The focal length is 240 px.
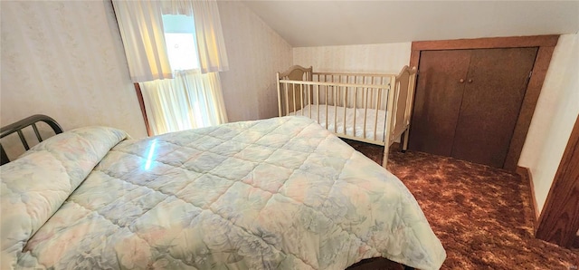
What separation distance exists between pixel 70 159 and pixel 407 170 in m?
2.70

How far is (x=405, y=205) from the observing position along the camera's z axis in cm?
109

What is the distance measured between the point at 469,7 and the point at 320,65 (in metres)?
1.74

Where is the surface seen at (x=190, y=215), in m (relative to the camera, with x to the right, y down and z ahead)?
(-0.38, 0.31, 0.91)

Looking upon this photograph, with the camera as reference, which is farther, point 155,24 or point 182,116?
point 182,116

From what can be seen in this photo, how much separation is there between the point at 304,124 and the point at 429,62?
1.67m

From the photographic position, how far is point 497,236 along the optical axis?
1615 millimetres

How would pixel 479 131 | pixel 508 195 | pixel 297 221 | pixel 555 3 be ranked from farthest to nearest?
pixel 479 131 > pixel 508 195 > pixel 555 3 > pixel 297 221

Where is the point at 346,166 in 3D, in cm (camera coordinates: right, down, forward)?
(30, 16, 122)

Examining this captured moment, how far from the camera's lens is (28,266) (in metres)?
0.74

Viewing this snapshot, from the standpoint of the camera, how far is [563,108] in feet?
5.90

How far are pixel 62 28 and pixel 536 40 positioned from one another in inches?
142

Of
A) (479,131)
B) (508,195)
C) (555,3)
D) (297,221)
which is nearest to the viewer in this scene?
(297,221)

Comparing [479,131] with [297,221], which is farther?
[479,131]

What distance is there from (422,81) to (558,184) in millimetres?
1494

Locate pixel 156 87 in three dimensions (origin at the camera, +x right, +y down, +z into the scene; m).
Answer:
(-1.20, -0.43, 2.13)

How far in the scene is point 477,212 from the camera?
72.9 inches

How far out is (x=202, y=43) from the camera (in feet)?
7.54

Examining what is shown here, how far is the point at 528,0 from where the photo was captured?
5.45 ft

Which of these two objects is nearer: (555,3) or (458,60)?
(555,3)

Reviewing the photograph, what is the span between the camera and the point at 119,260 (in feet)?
2.52

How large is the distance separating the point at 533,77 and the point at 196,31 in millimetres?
3056

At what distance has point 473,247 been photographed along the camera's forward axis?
1.54 m
